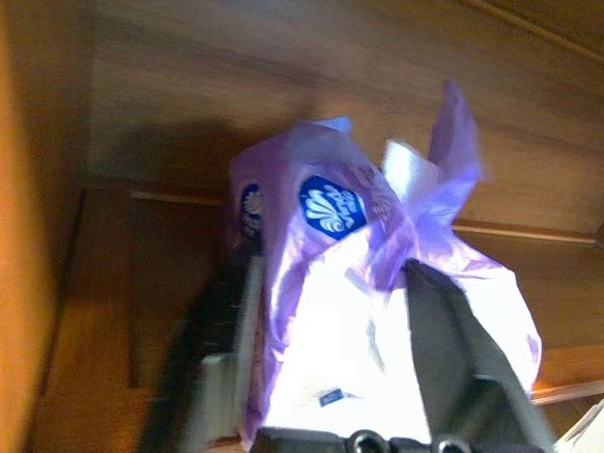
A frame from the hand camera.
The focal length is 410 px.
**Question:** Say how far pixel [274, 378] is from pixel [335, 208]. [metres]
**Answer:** Approximately 0.052 metres

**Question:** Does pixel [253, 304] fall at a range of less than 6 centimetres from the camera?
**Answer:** No

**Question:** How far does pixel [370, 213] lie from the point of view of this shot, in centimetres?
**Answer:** Approximately 12.9 centimetres

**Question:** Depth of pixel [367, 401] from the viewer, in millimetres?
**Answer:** Approximately 115 millimetres

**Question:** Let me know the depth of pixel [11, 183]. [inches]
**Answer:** Approximately 3.2 inches

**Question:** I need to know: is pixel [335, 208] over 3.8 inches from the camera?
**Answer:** Yes

